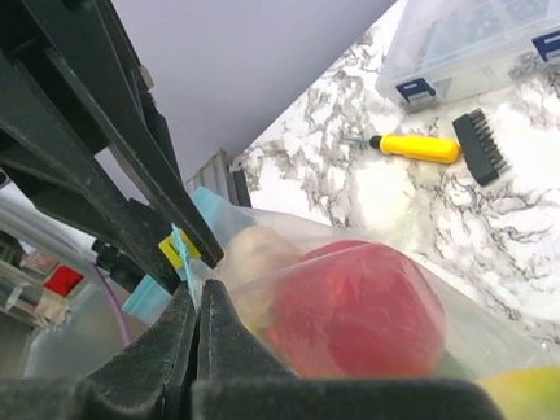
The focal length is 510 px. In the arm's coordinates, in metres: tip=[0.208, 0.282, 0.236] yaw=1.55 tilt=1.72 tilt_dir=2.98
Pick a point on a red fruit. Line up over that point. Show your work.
Red fruit: pixel (358, 309)
Spot straight below the gripper: (204, 291)
Error right in the image: about 0.004 m
Error up in the image: about 0.046 m (measured in the arm's xy plane; from this camera angle, the point appears below the landing spot)
Image right, in the arm's axes = (cos(yaw), sin(yaw)) = (cos(1.55), sin(1.55)) = (0.021, 1.000)
Image up, in the arm's axes = (-sin(yaw), cos(yaw)) = (-1.000, 0.021)
Move = error right * image right + error up * image up = 0.004 * (0.021, 1.000) + 0.046 * (-1.000, 0.021) = (-0.046, 0.005) m
New position = tip + move = (0.208, 0.282) + (-0.046, 0.005) = (0.162, 0.287) m
Length of the move = sqrt((-0.046)^2 + 0.005^2) = 0.046 m
Lined up already (within 0.02 m)? 0.046 >= 0.02, so no
